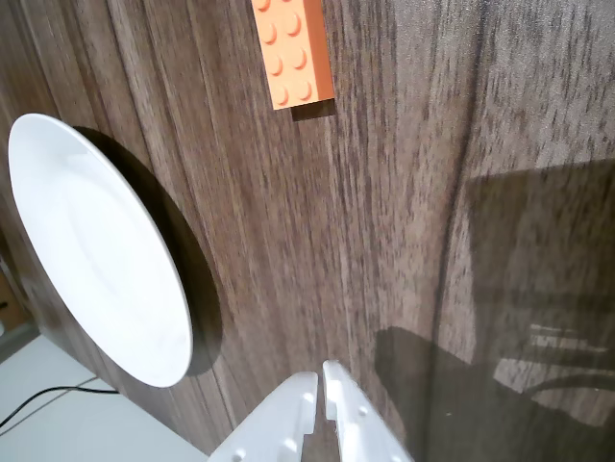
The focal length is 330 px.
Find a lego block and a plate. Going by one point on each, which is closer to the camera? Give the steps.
Lego block: at (294, 49), depth ≈ 9.8 cm
Plate: at (95, 246), depth ≈ 25.6 cm
Depths: 9.8 < 25.6
Closer: lego block
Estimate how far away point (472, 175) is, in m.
0.093
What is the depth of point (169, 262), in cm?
16.9
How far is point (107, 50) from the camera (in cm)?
16.7
